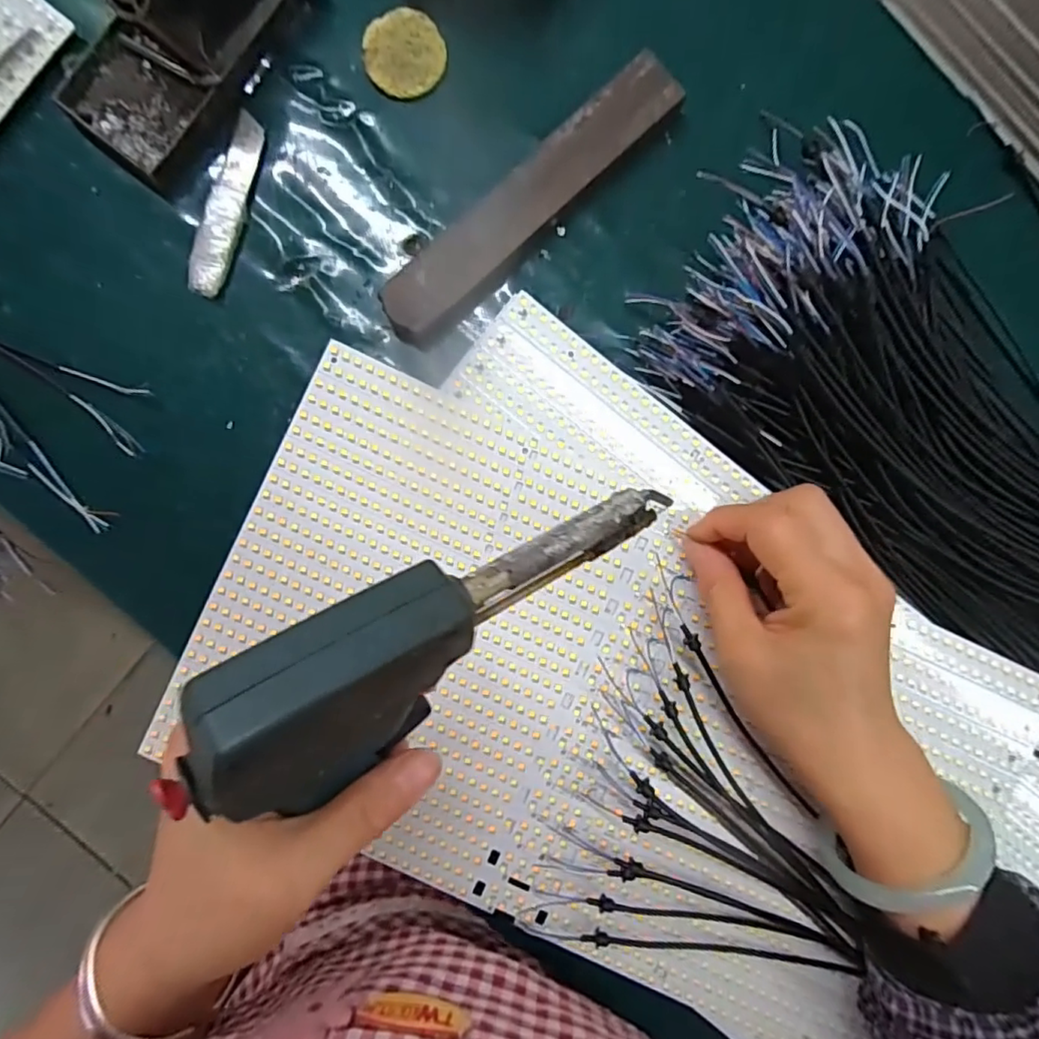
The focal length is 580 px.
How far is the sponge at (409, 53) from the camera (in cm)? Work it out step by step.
Edge pixels: (404, 6), (404, 100)
Real span ≈ 5.3 cm
Apparent span = 100 - 6 = 94 px
Depth = focal length * real span / apparent span = 580 * 5.3 / 94 = 32.7 cm
